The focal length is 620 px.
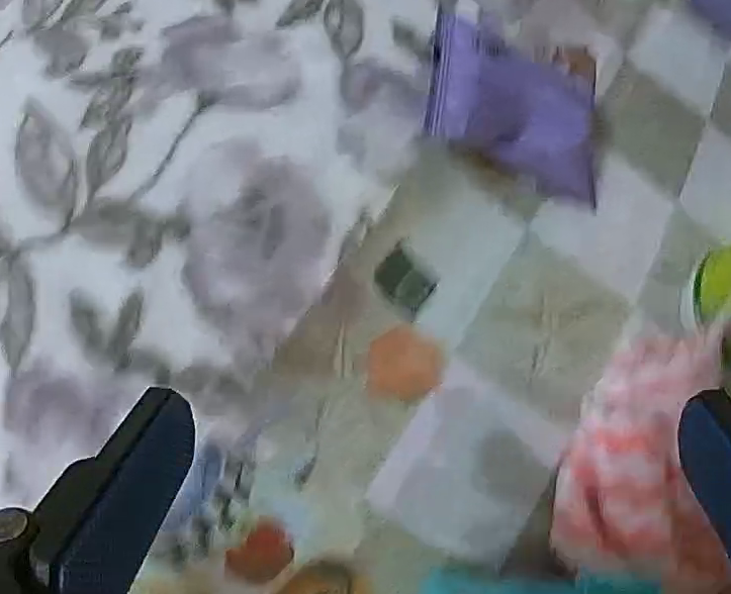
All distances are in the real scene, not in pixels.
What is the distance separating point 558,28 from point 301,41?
13.5 centimetres

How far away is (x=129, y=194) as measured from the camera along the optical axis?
23.6 centimetres

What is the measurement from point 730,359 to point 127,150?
0.280m

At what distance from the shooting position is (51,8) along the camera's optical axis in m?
0.249

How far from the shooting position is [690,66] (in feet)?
1.041

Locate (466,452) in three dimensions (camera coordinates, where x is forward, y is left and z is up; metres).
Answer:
(0.236, -0.038, -0.061)

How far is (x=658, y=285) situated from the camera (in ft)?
0.894

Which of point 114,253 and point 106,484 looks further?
point 114,253

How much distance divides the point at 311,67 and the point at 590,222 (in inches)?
5.82

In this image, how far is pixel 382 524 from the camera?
222mm

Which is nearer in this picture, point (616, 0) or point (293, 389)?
point (293, 389)

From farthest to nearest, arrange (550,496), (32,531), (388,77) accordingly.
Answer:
(388,77)
(550,496)
(32,531)

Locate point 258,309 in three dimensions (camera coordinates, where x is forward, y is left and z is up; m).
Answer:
(0.236, 0.041, -0.005)

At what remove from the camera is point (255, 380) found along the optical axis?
0.215 metres

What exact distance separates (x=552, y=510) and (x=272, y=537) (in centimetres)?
11.1

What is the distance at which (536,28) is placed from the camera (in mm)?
284

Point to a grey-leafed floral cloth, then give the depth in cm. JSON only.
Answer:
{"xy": [52, 56], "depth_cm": 24.3}

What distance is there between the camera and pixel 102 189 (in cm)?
23.5
